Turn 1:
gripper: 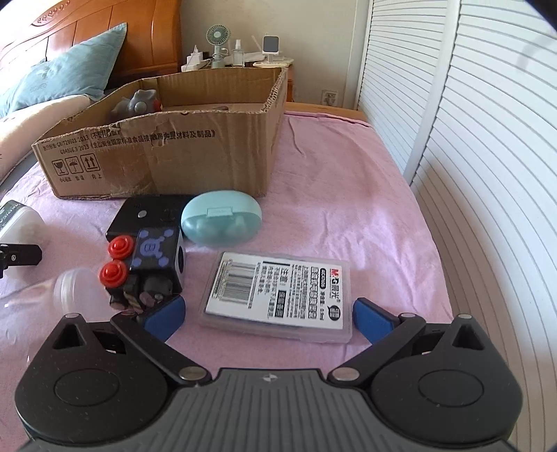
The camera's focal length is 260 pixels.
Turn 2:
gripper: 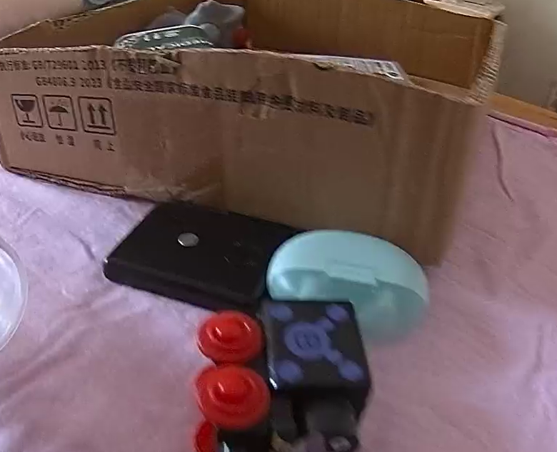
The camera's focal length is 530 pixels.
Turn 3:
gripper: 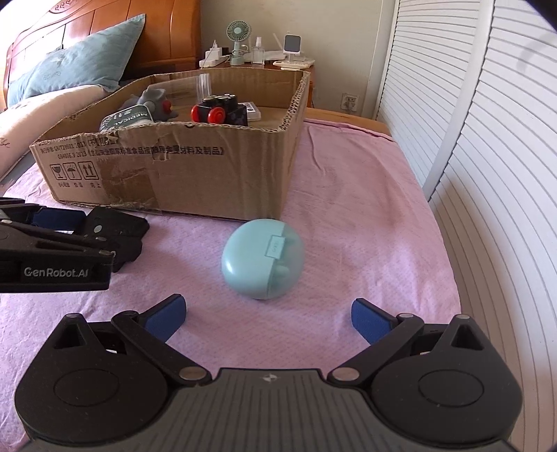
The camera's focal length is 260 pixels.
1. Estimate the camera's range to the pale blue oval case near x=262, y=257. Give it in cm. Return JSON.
{"value_cm": 15.2}
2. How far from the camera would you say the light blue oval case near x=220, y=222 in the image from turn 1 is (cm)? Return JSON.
{"value_cm": 17.5}
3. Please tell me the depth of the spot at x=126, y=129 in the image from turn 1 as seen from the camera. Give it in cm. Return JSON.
{"value_cm": 16.6}
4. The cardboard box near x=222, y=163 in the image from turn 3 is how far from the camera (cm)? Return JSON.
{"value_cm": 15.6}
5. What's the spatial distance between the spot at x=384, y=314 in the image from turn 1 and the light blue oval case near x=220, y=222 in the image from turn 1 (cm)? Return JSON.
{"value_cm": 12.1}
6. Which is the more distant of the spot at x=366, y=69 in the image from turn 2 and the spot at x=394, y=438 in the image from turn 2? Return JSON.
{"value": "spot at x=366, y=69 in the image from turn 2"}
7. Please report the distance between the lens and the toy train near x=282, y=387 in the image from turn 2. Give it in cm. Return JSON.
{"value_cm": 13.7}
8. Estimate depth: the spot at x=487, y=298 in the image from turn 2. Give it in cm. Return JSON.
{"value_cm": 21.0}
